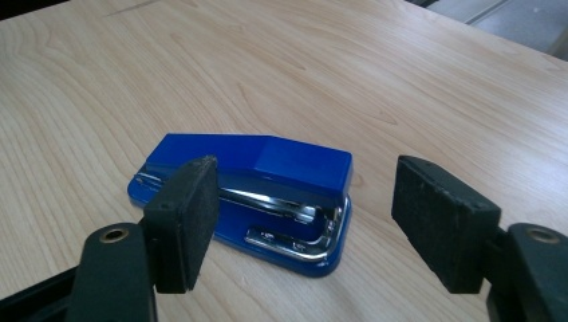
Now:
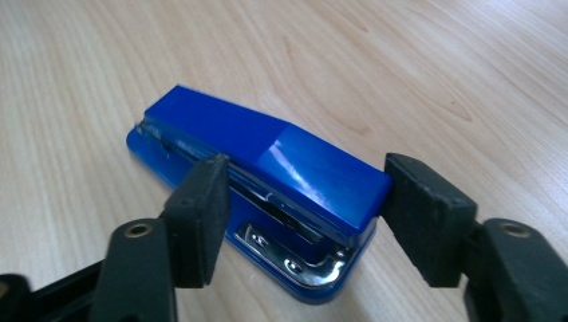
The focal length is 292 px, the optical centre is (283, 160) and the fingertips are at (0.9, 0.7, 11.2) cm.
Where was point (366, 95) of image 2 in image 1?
[312, 118]
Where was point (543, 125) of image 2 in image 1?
[450, 118]
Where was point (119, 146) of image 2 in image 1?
[110, 195]
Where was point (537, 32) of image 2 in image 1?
[434, 52]
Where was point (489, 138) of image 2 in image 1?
[413, 135]
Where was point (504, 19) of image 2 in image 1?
[408, 45]
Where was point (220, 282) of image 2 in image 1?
[216, 287]
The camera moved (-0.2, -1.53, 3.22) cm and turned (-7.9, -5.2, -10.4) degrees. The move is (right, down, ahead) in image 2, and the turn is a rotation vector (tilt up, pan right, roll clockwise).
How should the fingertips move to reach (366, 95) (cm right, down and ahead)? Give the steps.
Match in image 1: (312, 118)
Lens distortion: small
Without the rotation = (312, 118) rotated by (7.9, 5.2, 10.4) degrees = (351, 84)
Parallax in x = 351 - 366 = -15 px
Pixels from centre = 351 - 283 = 68 px
Depth = (focal length × move right - pixels from centre × move ahead) / parallax = (292 × (-0.2) - 68 × 3.22) / (-15) = (-58.4 - 218.96) / (-15) = -277.36 / (-15) = 18.5 cm
Right of the camera = (x - centre x) × depth / focal length = (366 - 283) × 18.5 / 292 = 5.3 cm
Down from the camera = (y - centre y) × depth / focal length = (95 - 160) × 18.5 / 292 = -4.1 cm
Offset = (right, down, depth) - fingertips = (5.3, -4.1, 18.5) - (0.9, 0.7, 11.2) = (4.4, -4.8, 7.3) cm
Between the fingers? no
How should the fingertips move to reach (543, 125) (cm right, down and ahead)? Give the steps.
Match in image 1: (450, 118)
Lens distortion: small
Without the rotation = (450, 118) rotated by (7.9, 5.2, 10.4) degrees = (501, 109)
Parallax in x = 501 - 543 = -42 px
Pixels from centre = 501 - 283 = 218 px
Depth = (focal length × move right - pixels from centre × move ahead) / parallax = (292 × (-0.2) - 218 × 3.22) / (-42) = (-58.4 - 701.96) / (-42) = -760.36 / (-42) = 18.1 cm
Right of the camera ≈ 16.3 cm
Down from the camera ≈ -2.2 cm
Offset = (right, down, depth) - fingertips = (16.3, -2.2, 18.1) - (0.9, 0.7, 11.2) = (15.4, -2.9, 6.9) cm
Between the fingers? no
